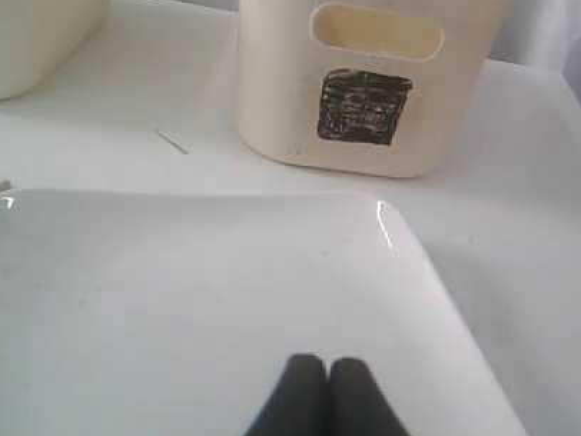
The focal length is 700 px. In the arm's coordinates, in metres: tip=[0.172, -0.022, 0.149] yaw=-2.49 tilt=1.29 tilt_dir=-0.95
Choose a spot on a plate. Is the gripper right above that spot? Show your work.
Plate: at (160, 360)
Going straight down, the gripper lands: below the picture
Gap right in the picture ≈ -0.054 m
Gap up in the picture ≈ 0.150 m
Picture right, in the arm's axes = (cos(yaw), sin(yaw)) = (cos(-2.49), sin(-2.49)) = (-0.795, -0.606)
Picture up, in the arm's axes = (-sin(yaw), cos(yaw)) = (0.606, -0.795)
Move = gap right × picture right + gap up × picture up = -0.054 × (-0.795, -0.606) + 0.150 × (0.606, -0.795) = (0.134, -0.087) m
New position = tip + move = (0.172, -0.022) + (0.134, -0.087) = (0.306, -0.109) m
Distance to move = √(0.134² + (-0.087)²) = 0.160 m
Lined up (within 0.02 m)? 0.160 ≥ 0.02, so no
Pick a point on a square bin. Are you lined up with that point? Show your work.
Square bin: at (367, 39)
Going straight down, the gripper lands: below the picture
Gap right in the picture ≈ 0.047 m
Gap up in the picture ≈ 0.417 m
Picture right, in the arm's axes = (cos(yaw), sin(yaw)) = (cos(-2.49), sin(-2.49)) = (-0.795, -0.606)
Picture up, in the arm's axes = (-sin(yaw), cos(yaw)) = (0.606, -0.795)
Move = gap right × picture right + gap up × picture up = 0.047 × (-0.795, -0.606) + 0.417 × (0.606, -0.795) = (0.215, -0.360) m
New position = tip + move = (0.172, -0.022) + (0.215, -0.360) = (0.387, -0.382) m
Distance to move = √(0.215² + (-0.360)²) = 0.419 m
Lined up (within 0.02 m)? 0.419 ≥ 0.02, so no
